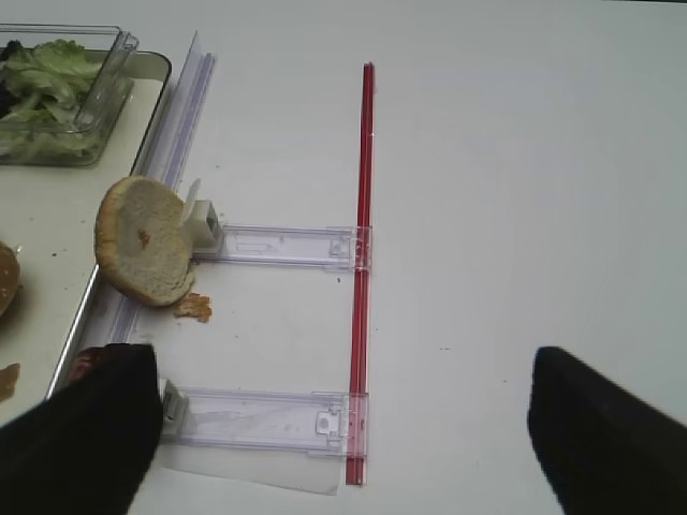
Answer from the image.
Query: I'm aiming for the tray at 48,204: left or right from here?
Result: left
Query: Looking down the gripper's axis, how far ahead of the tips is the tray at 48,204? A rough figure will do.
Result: 31 cm
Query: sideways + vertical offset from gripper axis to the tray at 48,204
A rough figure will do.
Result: 24 cm left and 6 cm down
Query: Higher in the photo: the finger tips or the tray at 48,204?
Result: the tray at 48,204
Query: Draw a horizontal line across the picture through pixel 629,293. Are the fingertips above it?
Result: no
